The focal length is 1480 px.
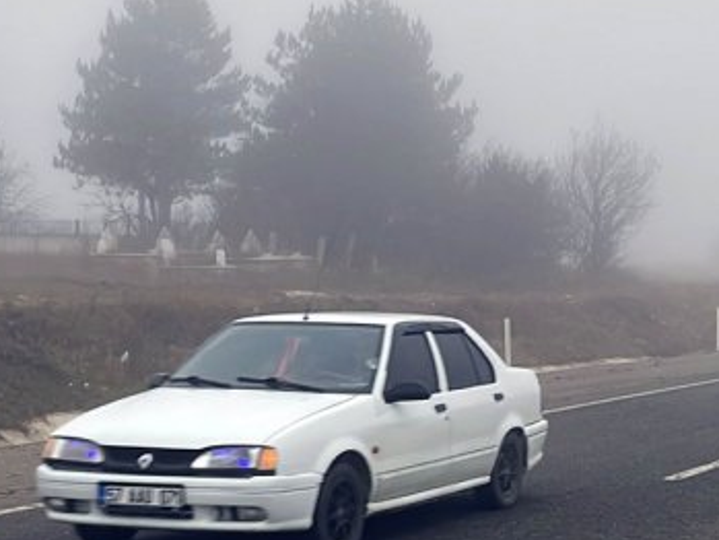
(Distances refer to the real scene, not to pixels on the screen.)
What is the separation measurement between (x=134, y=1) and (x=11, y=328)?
3919cm

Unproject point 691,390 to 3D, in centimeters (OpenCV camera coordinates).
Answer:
(553, 202, 2442)

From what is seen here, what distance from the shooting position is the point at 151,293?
3068cm

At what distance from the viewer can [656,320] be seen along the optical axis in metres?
43.5

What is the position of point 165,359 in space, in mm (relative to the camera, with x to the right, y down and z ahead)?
(-3079, 1430, 24211)

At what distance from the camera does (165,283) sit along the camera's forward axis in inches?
1557

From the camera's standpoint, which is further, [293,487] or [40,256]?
[40,256]

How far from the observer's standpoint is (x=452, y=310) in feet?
114

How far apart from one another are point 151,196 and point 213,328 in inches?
1294

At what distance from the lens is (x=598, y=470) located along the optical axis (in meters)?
14.1

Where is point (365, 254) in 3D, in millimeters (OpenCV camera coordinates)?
(248, -585, 56162)

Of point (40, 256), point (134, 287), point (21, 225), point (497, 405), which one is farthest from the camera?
point (21, 225)

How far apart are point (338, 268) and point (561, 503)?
40723 mm

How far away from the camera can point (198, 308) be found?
2693cm

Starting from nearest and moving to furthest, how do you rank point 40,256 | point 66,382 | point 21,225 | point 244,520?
point 244,520 < point 66,382 < point 40,256 < point 21,225

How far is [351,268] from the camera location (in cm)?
5350

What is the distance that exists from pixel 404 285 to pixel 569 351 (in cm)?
1530

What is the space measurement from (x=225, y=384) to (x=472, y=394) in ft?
6.63

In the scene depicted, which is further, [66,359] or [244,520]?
[66,359]

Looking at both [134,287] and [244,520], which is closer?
[244,520]

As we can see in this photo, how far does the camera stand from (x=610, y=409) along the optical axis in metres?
21.0

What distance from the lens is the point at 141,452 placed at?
29.3ft

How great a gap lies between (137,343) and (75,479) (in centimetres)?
1541
